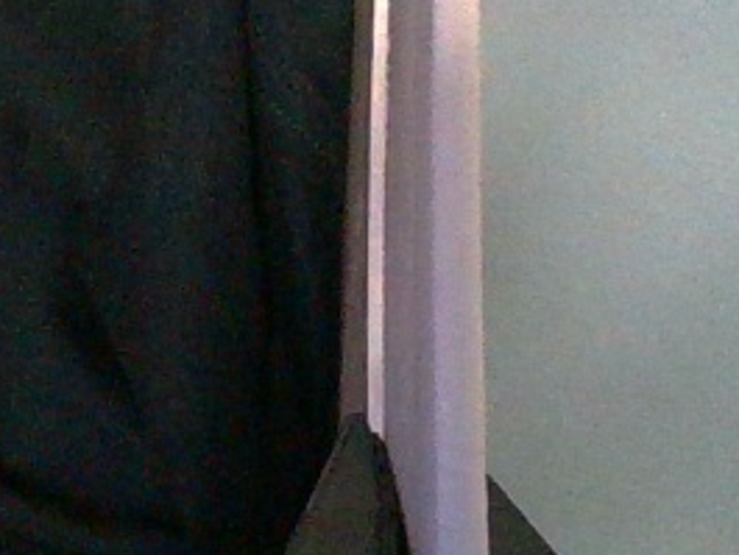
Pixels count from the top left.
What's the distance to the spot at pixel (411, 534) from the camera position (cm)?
8.4 centimetres.
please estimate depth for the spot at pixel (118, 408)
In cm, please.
20.2 centimetres.
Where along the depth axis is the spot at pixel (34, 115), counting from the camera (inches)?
8.9 inches.
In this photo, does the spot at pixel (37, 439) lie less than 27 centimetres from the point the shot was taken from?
Yes.
